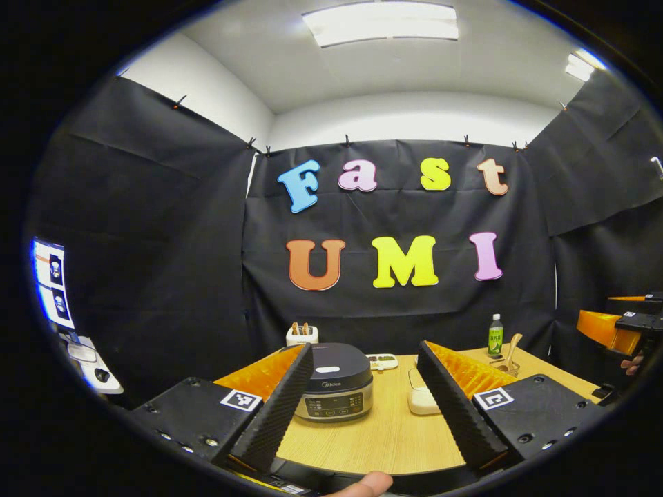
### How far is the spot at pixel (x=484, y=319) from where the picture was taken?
90.9 centimeters

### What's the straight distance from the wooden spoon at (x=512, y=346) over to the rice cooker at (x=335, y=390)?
52.4 centimeters

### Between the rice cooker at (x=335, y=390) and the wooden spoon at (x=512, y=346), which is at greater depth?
the wooden spoon

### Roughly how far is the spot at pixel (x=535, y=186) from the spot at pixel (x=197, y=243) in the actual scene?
199.8 centimeters

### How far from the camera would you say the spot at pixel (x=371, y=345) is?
102.1 centimeters

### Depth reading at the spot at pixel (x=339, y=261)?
116.2 centimeters

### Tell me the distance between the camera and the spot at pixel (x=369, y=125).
169.4 centimeters

